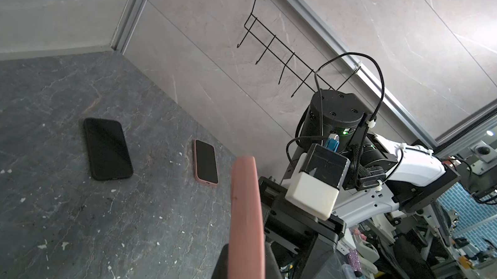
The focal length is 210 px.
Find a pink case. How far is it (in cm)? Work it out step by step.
Position in the image: (246, 244)
Edge pixels: (228, 245), (264, 245)
Span in the image = 264 - 228 = 36 px
Physical span ≈ 1.1 cm
Depth = focal length × physical span / span in the image = 210 × 1.1 / 36 = 6.4 cm
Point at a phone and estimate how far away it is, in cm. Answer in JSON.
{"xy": [111, 165], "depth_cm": 43.5}
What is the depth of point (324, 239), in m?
0.19
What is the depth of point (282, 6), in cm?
61.7
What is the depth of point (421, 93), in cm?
63.0
